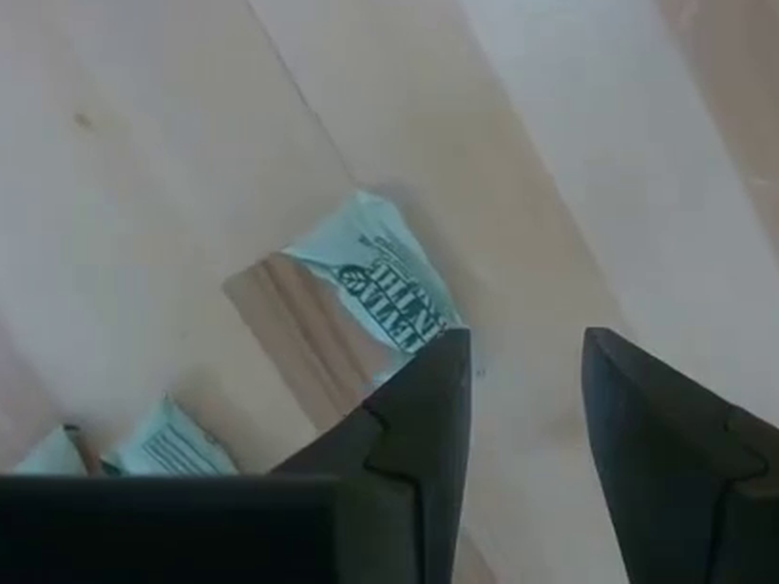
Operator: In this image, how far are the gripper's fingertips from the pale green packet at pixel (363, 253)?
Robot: 61 millimeters
